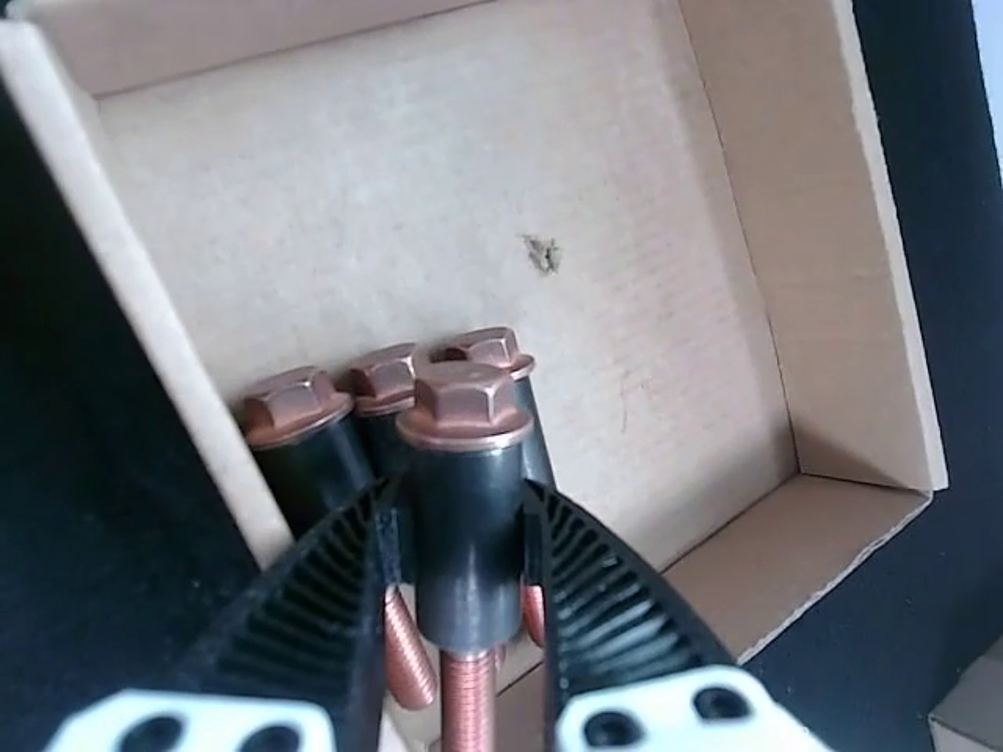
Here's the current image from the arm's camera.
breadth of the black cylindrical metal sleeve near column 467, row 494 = 1.7 centimetres
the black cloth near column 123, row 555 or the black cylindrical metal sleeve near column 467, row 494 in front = The black cylindrical metal sleeve
